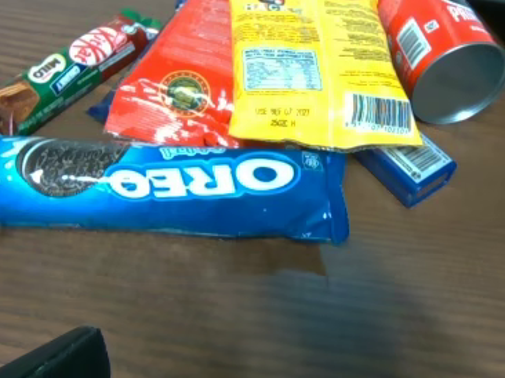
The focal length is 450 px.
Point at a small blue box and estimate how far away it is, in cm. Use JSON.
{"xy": [411, 170], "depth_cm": 26.3}
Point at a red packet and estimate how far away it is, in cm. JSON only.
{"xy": [173, 101], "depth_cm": 25.8}
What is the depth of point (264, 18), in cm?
26.8
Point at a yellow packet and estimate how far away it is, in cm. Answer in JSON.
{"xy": [320, 97], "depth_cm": 24.4}
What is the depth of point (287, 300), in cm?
22.7
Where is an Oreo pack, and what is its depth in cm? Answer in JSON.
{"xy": [53, 184], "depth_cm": 20.1}
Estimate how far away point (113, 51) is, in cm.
29.6
